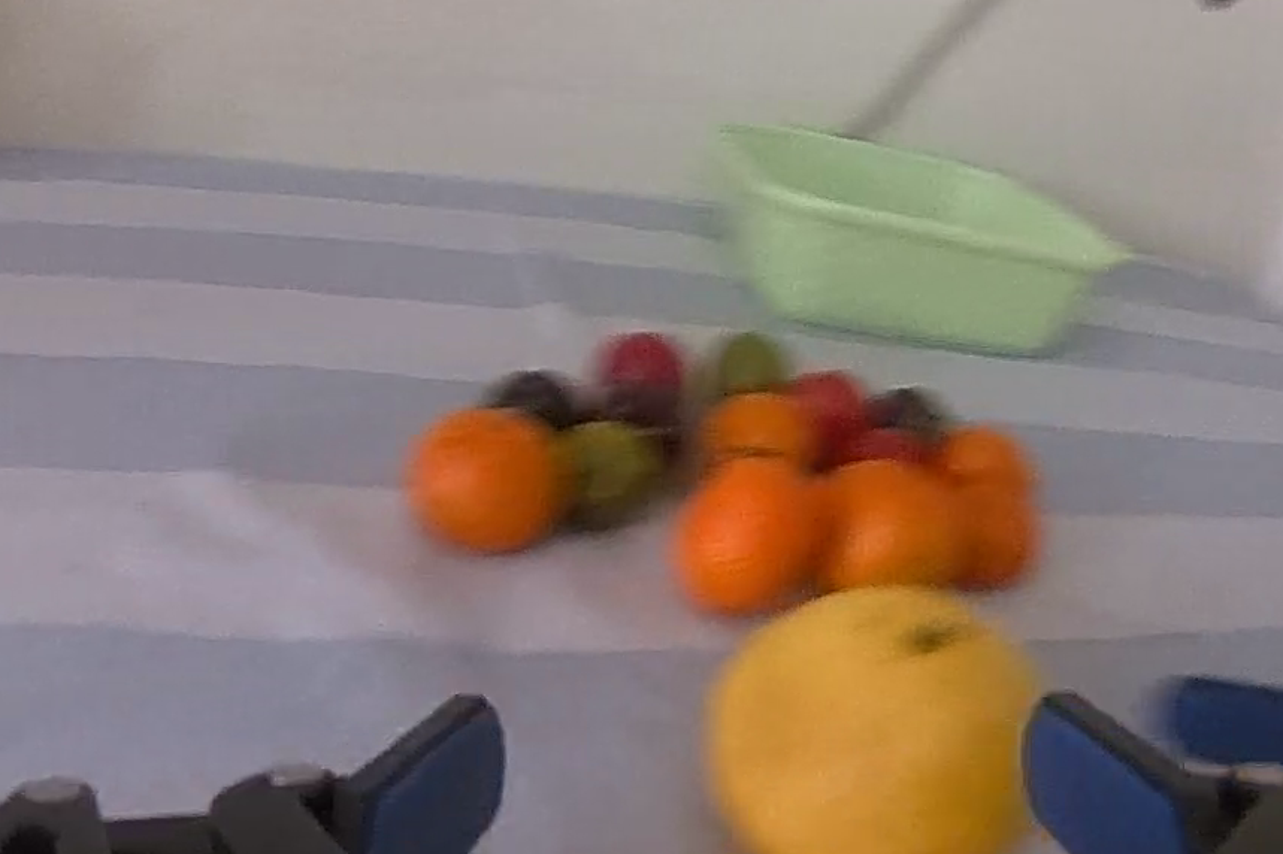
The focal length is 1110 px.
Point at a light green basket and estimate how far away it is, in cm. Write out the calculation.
Pixel: (858, 236)
Edges: (730, 211), (1091, 280)
Apparent size = sqrt((1091 - 730)^2 + (280 - 211)^2) = 368 px
Real size: about 15.3 cm
Depth = focal length * real size / apparent size = 1110 * 15.3 / 368 = 46.1 cm
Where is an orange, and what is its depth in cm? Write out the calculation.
Pixel: (484, 472)
Edges: (405, 480), (562, 480)
Apparent size = 562 - 405 = 157 px
Real size: about 3.9 cm
Depth = focal length * real size / apparent size = 1110 * 3.9 / 157 = 27.6 cm
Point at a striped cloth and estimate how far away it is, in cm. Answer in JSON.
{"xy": [20, 472], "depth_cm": 24.3}
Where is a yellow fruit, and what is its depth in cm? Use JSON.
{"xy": [867, 721], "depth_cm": 18.6}
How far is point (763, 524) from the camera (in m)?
0.257
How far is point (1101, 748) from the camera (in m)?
0.116
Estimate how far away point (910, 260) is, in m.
0.435
